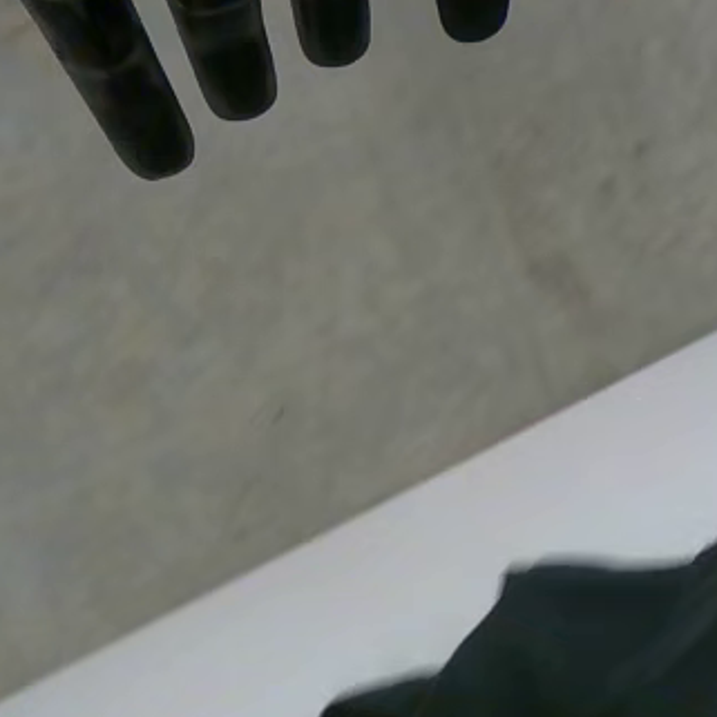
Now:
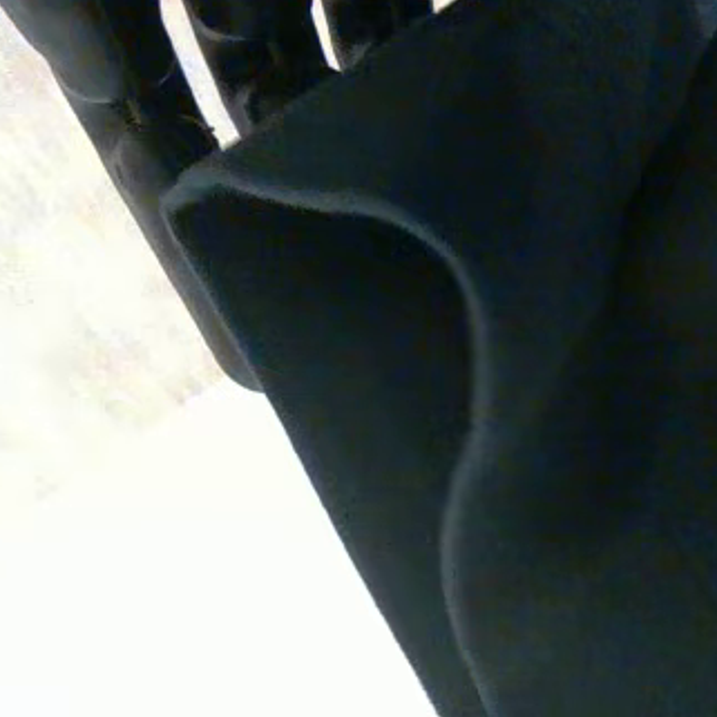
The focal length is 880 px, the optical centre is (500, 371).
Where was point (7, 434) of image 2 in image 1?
out of view
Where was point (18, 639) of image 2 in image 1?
out of view
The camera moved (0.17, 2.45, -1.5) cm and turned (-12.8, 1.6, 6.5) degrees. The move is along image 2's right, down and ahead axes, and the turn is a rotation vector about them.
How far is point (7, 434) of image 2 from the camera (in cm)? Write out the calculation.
In image 1: out of view, so can't triangulate
Estimated depth ≈ 64.5 cm
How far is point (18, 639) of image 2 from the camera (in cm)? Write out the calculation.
In image 1: out of view, so can't triangulate
Estimated depth ≈ 53.6 cm
